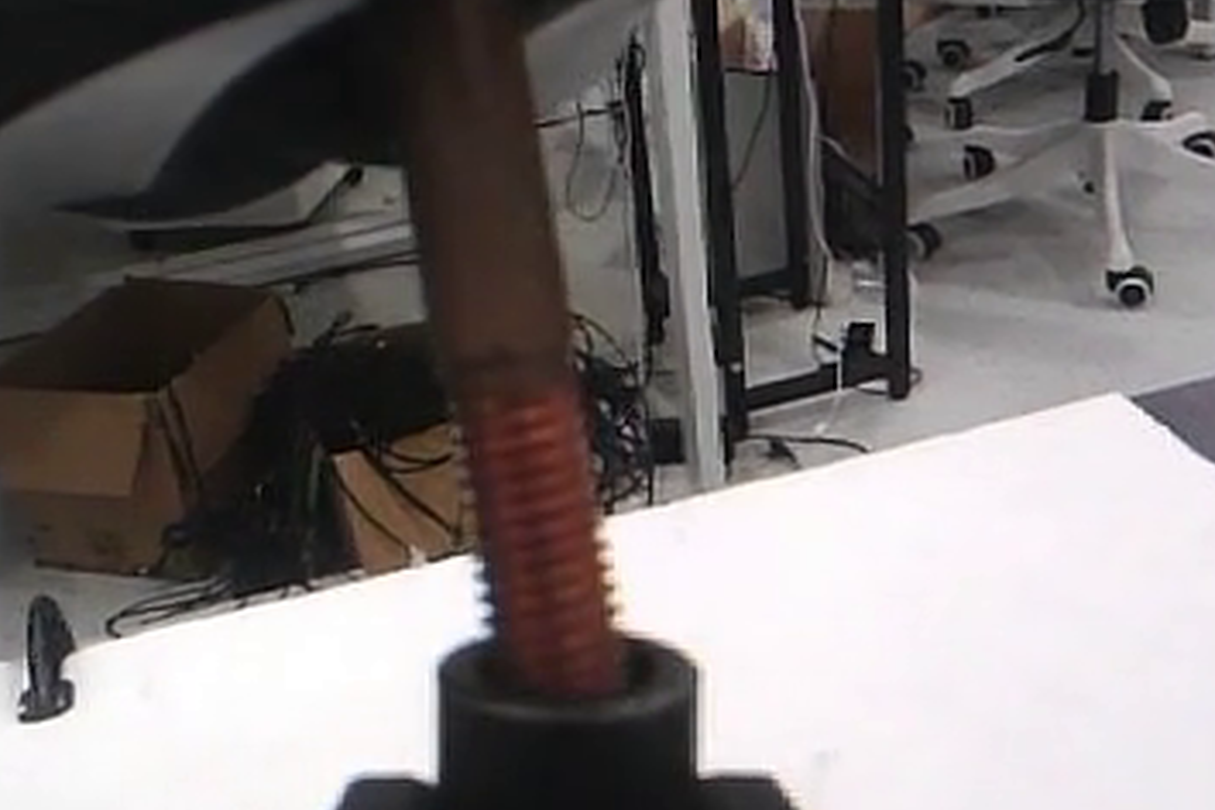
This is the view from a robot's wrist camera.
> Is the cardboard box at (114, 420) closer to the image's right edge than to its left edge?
no
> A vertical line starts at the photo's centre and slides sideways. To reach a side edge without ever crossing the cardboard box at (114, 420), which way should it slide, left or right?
right
